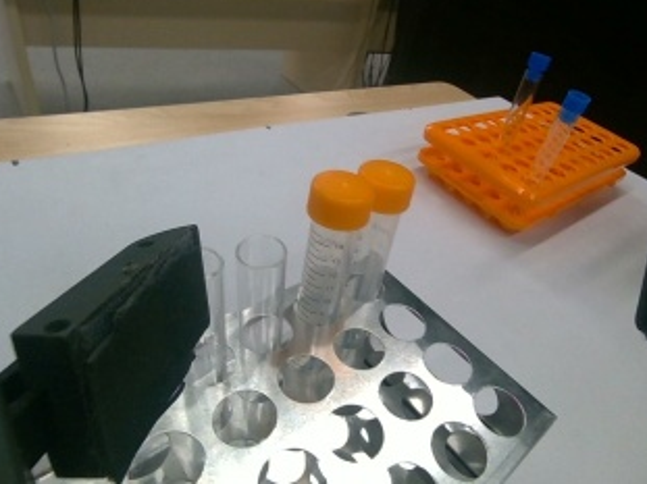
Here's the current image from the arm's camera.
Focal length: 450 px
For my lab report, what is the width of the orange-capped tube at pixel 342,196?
Approximately 1.8cm.
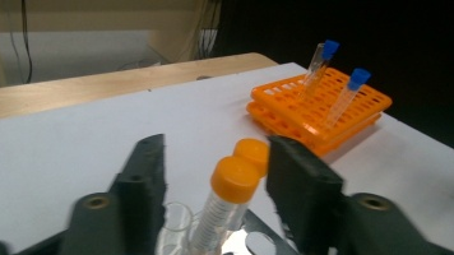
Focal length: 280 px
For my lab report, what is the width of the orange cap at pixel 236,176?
Approximately 2.0cm.
